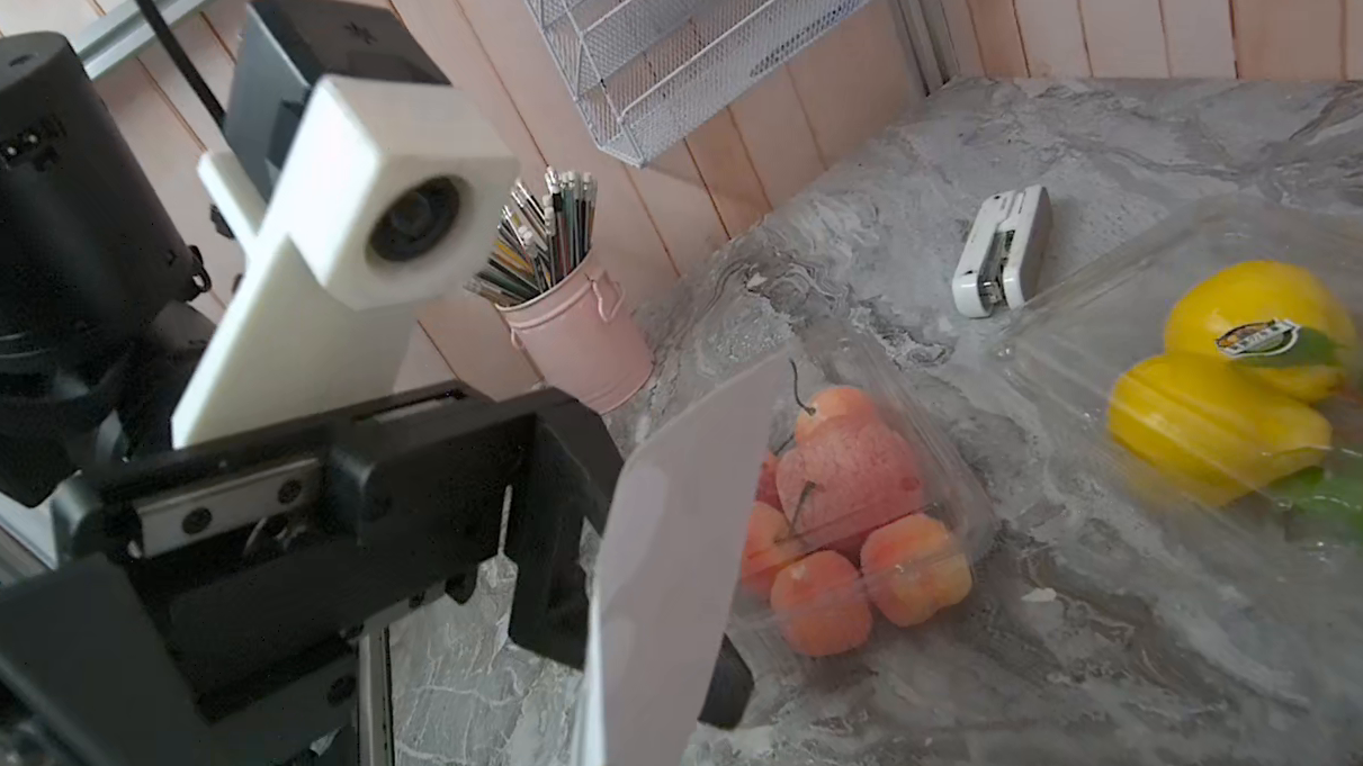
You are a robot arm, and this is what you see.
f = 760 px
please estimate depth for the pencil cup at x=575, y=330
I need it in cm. I'd estimate 60.8 cm.
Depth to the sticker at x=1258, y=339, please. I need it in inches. Looks like 11.2 in.
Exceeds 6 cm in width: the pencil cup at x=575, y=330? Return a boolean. true
